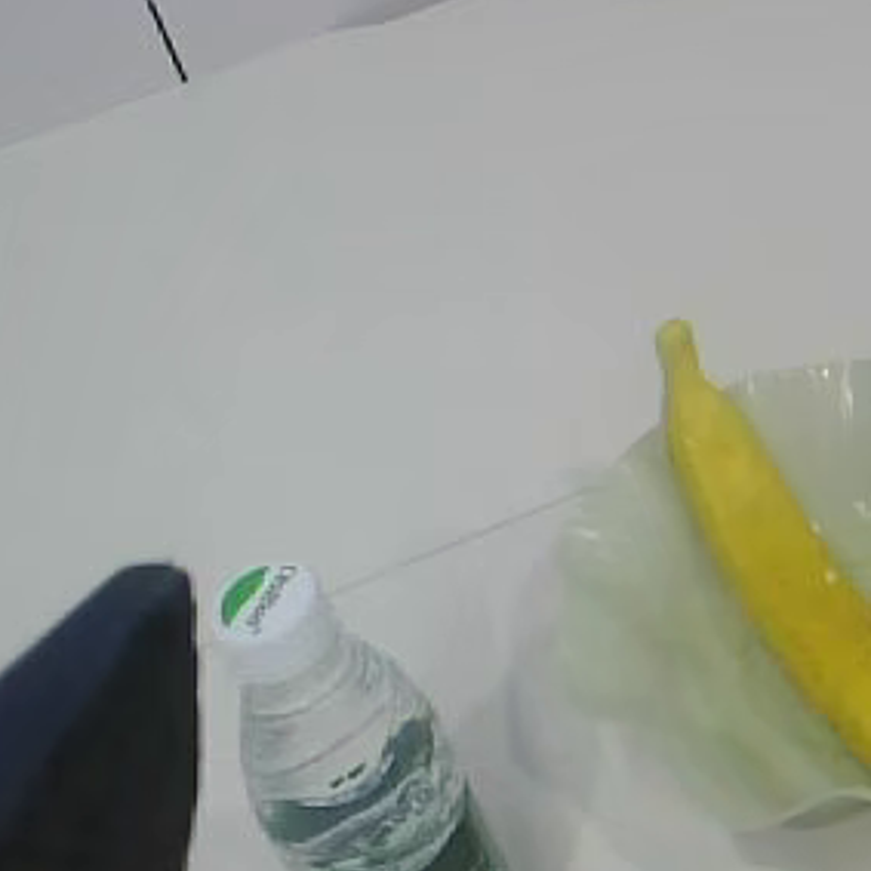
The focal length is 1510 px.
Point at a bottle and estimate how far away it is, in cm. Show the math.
Location: (364, 804)
Opposite edges: (267, 839), (451, 753)
Apparent size = sqrt((451 - 267)**2 + (839 - 753)**2) = 203 px
Real size ~ 5.7 cm
Distance from the camera = focal length * real size / apparent size = 1510 * 5.7 / 203 = 42.4 cm
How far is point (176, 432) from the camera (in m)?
0.784
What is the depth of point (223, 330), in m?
0.851
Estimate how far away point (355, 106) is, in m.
1.034
